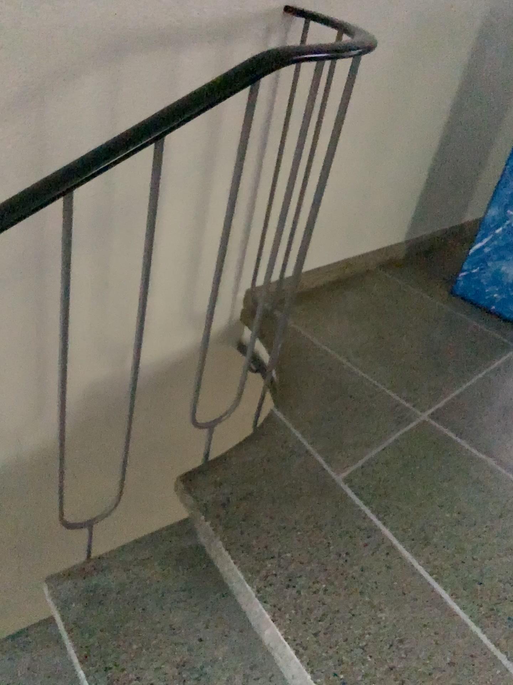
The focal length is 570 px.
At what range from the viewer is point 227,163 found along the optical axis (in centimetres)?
159

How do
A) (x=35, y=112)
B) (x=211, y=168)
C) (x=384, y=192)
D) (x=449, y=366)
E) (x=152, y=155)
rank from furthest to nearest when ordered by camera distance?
(x=384, y=192) > (x=449, y=366) > (x=211, y=168) > (x=35, y=112) > (x=152, y=155)

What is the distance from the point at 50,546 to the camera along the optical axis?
75.5 inches

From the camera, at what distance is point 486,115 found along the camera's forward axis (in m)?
2.56

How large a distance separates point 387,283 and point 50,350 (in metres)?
1.42

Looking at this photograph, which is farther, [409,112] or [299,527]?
[409,112]

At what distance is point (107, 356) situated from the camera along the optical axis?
1.68 metres

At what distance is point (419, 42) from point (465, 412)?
49.2 inches

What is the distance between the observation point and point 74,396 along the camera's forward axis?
5.40 ft

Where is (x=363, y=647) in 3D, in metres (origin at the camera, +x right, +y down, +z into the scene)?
(0.20, 0.59, 1.08)

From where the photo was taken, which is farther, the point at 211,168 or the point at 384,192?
the point at 384,192

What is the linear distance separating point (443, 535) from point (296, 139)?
0.94m

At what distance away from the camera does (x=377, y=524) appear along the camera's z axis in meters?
1.32

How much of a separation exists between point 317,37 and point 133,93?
552mm

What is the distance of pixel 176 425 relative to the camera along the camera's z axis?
81.9 inches

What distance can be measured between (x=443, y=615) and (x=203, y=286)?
1.11m

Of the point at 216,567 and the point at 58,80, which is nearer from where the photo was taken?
the point at 58,80

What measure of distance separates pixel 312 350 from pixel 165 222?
61cm

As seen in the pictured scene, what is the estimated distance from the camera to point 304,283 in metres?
2.18

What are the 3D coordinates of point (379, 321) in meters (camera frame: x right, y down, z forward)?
(0.46, -0.05, 2.11)

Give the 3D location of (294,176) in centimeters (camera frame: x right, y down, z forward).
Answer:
(9, -37, 136)

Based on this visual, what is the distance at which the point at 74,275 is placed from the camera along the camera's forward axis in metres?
1.43

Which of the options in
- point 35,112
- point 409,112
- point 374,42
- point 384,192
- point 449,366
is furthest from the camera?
point 384,192
